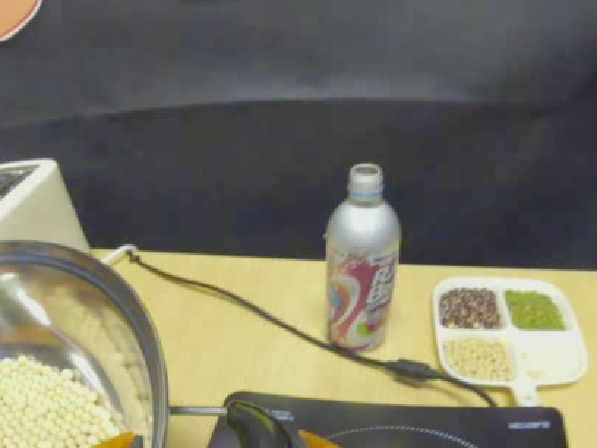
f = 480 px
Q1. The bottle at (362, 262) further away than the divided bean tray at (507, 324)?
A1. No

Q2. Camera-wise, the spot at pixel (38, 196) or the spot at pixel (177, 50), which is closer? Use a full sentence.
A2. Comparing the spot at pixel (38, 196) with the spot at pixel (177, 50), the nearer to the camera is the spot at pixel (38, 196).

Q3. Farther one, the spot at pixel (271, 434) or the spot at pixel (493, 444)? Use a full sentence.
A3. In this photo, of the spot at pixel (271, 434) and the spot at pixel (493, 444), the more distant one is the spot at pixel (493, 444).

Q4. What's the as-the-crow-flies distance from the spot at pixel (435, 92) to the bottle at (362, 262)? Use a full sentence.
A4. From the spot at pixel (435, 92) to the bottle at (362, 262) it is 0.327 meters.

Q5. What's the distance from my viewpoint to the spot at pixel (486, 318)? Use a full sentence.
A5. In this image, the depth of the spot at pixel (486, 318) is roughly 0.463 meters.

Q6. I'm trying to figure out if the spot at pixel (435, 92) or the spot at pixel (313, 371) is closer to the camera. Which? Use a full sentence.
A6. Of the two, the spot at pixel (435, 92) and the spot at pixel (313, 371), the one nearest the camera is the spot at pixel (313, 371).

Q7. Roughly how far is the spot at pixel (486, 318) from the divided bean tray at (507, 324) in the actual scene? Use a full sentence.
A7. The straight-line distance between the spot at pixel (486, 318) and the divided bean tray at (507, 324) is 0.024 meters.

